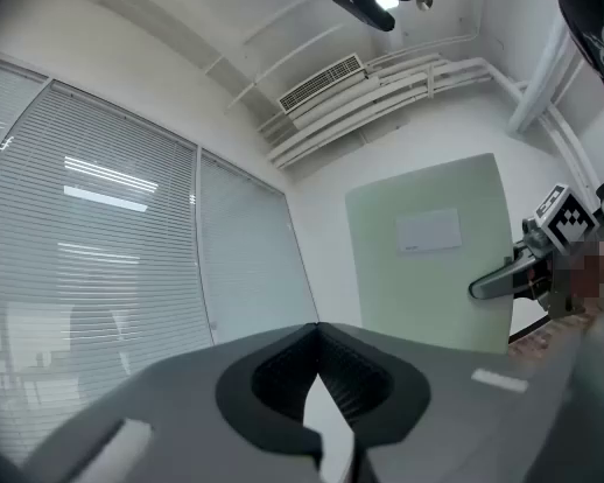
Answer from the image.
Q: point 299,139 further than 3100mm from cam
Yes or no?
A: No.
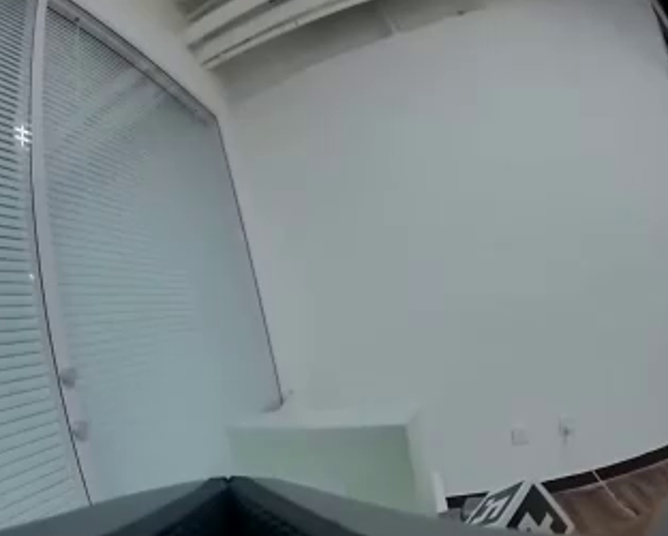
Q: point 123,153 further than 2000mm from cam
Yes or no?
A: No.
